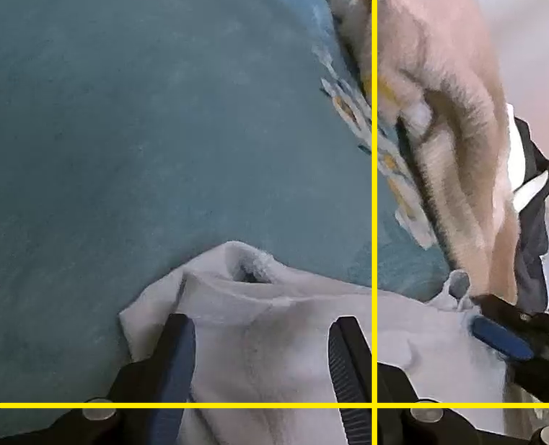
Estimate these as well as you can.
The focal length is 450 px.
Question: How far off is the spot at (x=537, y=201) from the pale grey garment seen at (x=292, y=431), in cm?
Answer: approx. 62.2 cm

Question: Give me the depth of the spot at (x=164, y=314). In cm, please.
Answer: approx. 12.3 cm

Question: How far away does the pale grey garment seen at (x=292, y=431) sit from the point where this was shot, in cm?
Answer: approx. 13.5 cm

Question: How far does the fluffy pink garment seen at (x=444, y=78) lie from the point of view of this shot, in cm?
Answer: approx. 33.8 cm

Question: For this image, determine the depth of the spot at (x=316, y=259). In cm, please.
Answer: approx. 20.9 cm

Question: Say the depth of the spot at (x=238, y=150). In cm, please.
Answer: approx. 19.4 cm

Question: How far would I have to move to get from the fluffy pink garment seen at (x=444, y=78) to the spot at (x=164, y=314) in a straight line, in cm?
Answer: approx. 31.4 cm

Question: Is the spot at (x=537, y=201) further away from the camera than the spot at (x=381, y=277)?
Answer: yes

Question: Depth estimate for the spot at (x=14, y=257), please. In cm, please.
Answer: approx. 9.6 cm

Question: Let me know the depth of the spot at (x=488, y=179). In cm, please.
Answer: approx. 35.6 cm

